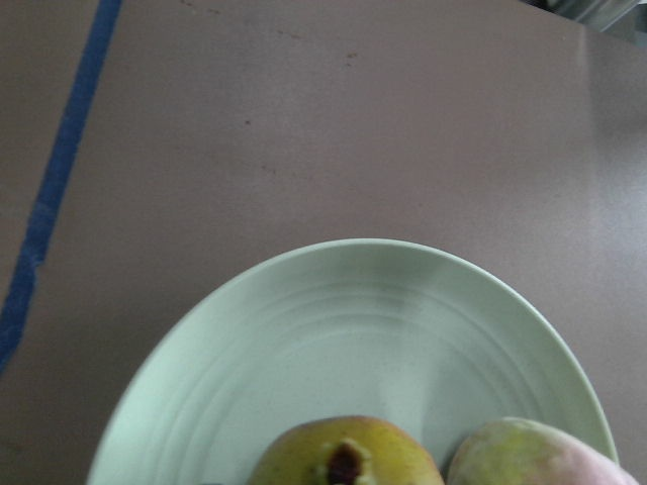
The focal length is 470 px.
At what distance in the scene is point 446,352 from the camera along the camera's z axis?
0.23m

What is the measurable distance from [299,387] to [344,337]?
0.03 metres

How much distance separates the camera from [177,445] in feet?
0.59

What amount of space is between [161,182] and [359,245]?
0.313ft

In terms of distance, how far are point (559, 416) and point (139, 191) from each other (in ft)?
0.74

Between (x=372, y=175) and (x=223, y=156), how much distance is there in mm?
80

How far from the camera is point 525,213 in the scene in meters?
0.28

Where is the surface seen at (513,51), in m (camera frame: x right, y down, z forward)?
(0.128, -0.128, 0.314)

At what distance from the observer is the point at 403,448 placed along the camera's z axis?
0.543 feet

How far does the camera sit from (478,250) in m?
0.27

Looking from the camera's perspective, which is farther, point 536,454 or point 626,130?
point 626,130

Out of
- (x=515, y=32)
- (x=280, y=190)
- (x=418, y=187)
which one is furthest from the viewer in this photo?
(x=515, y=32)

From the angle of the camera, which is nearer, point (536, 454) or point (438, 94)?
point (536, 454)

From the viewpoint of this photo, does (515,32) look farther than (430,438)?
Yes

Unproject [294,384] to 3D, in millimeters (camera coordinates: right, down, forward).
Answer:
(-13, 63, 204)

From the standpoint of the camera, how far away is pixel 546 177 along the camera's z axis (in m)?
0.30

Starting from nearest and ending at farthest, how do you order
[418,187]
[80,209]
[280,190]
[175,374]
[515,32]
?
[175,374] < [80,209] < [280,190] < [418,187] < [515,32]

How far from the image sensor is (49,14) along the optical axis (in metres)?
0.21

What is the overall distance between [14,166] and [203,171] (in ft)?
0.26

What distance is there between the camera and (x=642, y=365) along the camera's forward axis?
0.950ft

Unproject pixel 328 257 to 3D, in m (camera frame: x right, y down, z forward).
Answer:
(0.002, 0.007, 0.202)

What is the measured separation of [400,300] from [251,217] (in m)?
0.08

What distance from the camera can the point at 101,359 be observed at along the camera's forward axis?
0.624ft
